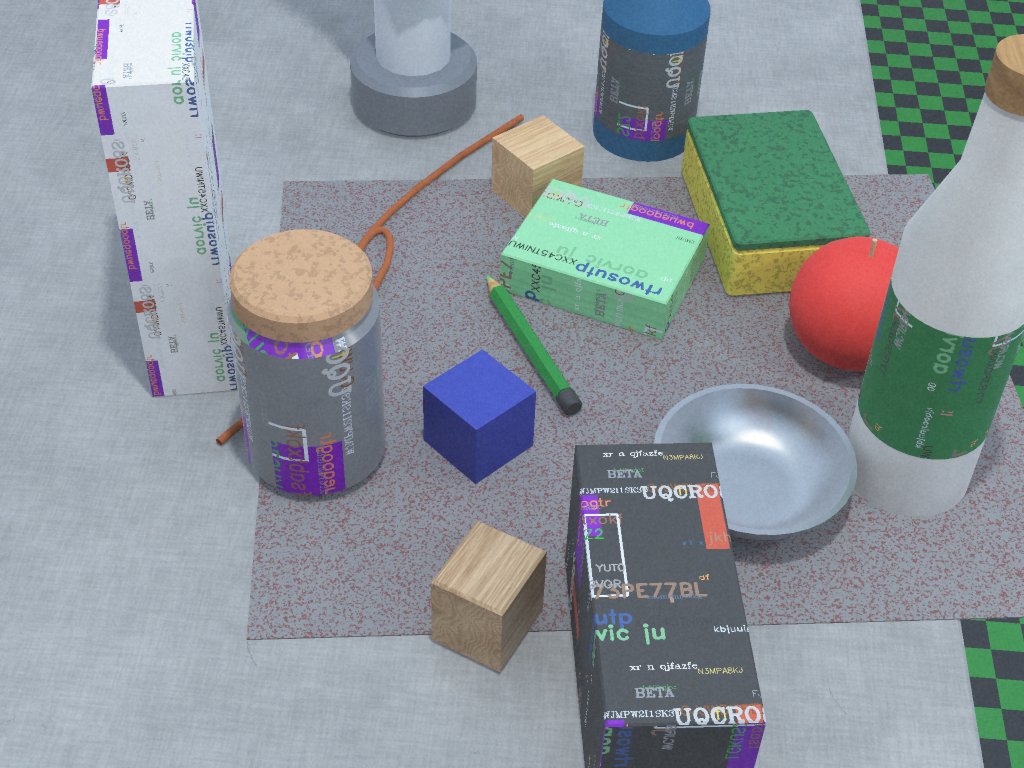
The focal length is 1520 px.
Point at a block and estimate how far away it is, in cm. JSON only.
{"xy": [488, 595], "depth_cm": 61.7}
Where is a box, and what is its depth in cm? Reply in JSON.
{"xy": [604, 258], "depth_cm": 79.2}
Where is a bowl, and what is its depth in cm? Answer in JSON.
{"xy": [768, 457], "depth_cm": 72.6}
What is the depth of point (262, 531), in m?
0.691
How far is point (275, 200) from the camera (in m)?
0.861
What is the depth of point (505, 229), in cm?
84.7
